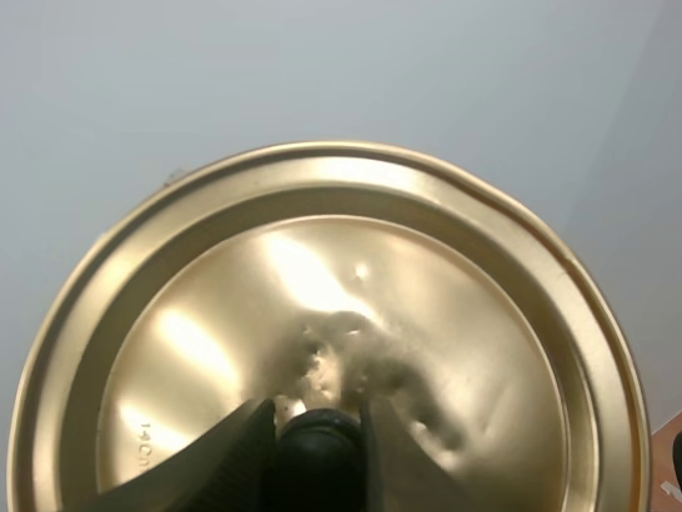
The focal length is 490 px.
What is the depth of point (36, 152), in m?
0.331
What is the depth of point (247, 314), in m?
0.140
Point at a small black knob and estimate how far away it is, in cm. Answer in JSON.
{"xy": [315, 473], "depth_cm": 11.3}
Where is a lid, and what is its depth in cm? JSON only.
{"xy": [324, 274], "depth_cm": 14.1}
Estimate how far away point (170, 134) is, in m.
0.355
